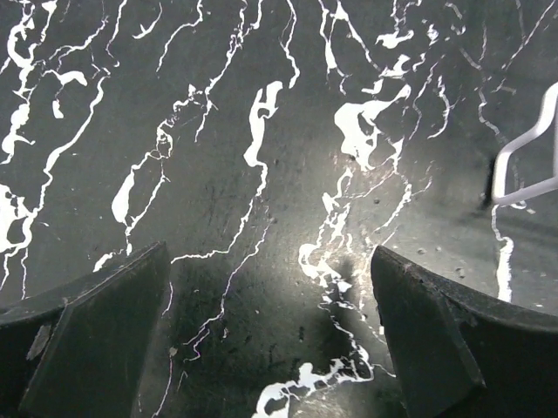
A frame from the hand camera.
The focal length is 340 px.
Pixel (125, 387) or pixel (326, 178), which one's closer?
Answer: Should be pixel (125, 387).
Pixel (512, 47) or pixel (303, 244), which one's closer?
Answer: Should be pixel (303, 244).
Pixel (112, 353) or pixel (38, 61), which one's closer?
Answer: Should be pixel (112, 353).
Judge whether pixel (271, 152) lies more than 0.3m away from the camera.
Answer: No
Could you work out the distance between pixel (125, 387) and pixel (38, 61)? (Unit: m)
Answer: That's roughly 0.185m.
